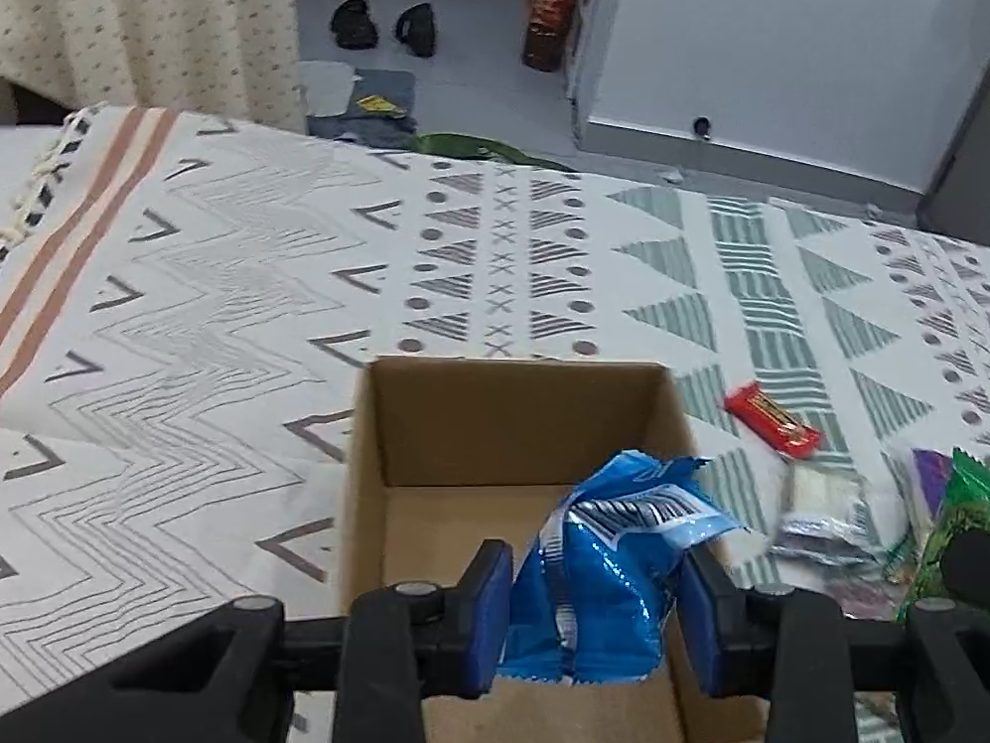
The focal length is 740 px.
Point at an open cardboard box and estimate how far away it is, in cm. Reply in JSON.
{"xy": [406, 433], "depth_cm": 37.7}
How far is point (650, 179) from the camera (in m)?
1.629
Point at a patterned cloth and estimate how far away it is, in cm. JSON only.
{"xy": [158, 314], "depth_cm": 47.0}
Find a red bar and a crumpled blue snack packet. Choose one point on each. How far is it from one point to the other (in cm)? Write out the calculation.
Red bar: at (771, 420), depth ≈ 50.3 cm
Crumpled blue snack packet: at (605, 572), depth ≈ 13.3 cm
Offset in the image plane ≈ 11.9 cm
Depth offset = 50.3 - 13.3 = 37.0 cm
Total distance = √(offset in the image plane² + depth offset²) = √(11.9² + 37.0²) = 38.9 cm
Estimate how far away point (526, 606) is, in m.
0.139
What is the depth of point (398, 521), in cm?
38.7
